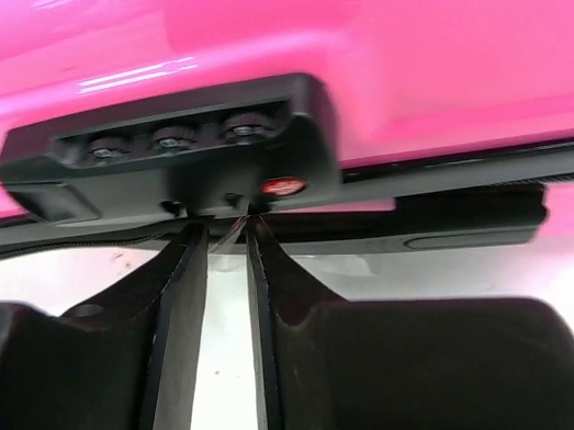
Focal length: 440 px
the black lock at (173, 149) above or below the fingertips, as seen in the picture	above
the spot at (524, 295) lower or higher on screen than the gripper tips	lower
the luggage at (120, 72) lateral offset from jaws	0.9 inches to the left
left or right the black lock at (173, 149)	left
